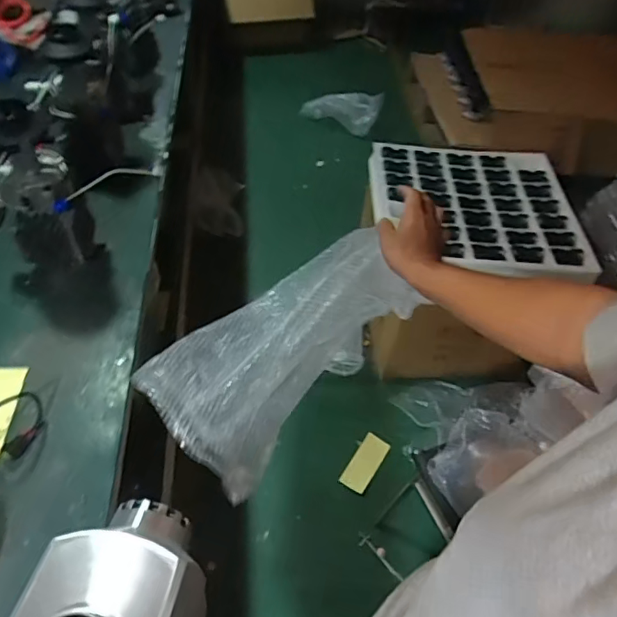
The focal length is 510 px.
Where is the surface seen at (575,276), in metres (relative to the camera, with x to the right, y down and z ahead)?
(0.654, -0.078, 1.275)

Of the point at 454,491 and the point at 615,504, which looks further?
the point at 454,491

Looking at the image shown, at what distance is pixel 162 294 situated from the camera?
6.187 ft

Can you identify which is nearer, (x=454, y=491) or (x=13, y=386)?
(x=13, y=386)

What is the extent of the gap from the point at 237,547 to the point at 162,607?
1019 mm

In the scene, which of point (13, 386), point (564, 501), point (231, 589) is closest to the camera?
point (564, 501)

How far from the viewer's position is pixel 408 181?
1.493 meters

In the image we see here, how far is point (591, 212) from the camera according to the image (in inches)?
55.93

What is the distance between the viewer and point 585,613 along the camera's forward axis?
18.7 centimetres

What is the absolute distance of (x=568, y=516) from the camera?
0.225 meters

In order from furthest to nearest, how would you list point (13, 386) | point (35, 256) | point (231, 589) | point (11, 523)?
point (231, 589) → point (35, 256) → point (13, 386) → point (11, 523)

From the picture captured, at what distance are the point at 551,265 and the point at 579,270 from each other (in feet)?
0.252

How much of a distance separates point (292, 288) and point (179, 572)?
43.8 cm

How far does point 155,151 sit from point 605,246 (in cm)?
119.2

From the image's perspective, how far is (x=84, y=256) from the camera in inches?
39.07

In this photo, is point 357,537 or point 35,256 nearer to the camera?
point 35,256

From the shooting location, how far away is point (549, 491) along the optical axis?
25.4 centimetres

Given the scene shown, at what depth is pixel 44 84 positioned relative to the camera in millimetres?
1059

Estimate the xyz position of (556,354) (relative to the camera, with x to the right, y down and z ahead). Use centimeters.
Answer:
(22.6, 4.2, 47.5)

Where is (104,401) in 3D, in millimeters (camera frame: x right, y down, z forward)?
(-343, 156, 838)

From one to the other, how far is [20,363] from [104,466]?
278mm

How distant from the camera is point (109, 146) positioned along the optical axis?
45.73 inches

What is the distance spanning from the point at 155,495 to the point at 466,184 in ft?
4.051
